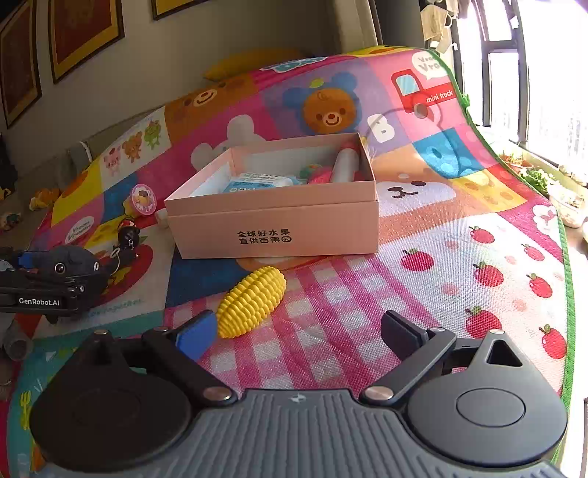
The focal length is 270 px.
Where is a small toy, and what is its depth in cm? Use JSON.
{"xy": [258, 294], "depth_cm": 18.0}
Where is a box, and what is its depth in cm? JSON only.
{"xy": [333, 218], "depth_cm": 22.2}
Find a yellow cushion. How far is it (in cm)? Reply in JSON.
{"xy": [256, 59], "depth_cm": 84.2}
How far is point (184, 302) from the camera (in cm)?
22.0
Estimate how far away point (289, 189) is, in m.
0.214
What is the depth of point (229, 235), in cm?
24.6
